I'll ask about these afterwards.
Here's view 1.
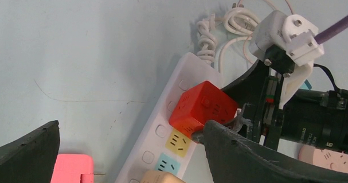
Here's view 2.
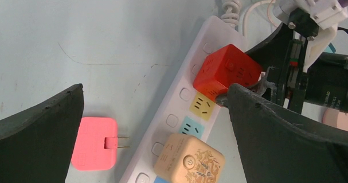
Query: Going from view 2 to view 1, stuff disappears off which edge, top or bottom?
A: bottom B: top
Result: A
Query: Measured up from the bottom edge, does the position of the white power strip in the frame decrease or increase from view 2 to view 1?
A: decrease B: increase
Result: A
